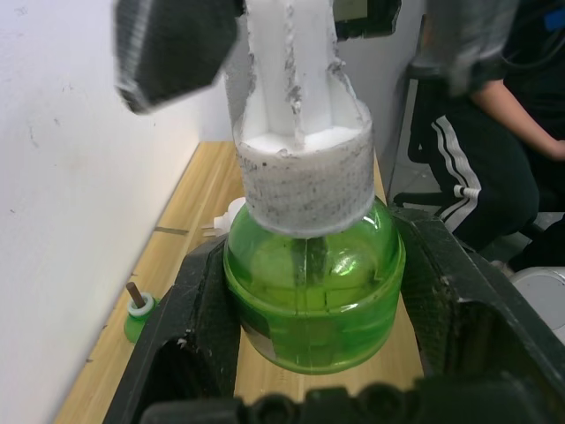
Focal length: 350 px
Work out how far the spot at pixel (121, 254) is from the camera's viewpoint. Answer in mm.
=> Around 377 mm.
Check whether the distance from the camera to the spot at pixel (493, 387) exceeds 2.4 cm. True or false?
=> True
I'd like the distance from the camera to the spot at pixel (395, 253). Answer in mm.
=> Estimated at 75 mm.
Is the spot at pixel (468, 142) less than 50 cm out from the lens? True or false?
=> False
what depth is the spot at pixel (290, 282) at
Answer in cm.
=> About 6.9 cm.
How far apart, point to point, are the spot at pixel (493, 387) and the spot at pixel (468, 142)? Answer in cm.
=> It's about 87.0 cm.
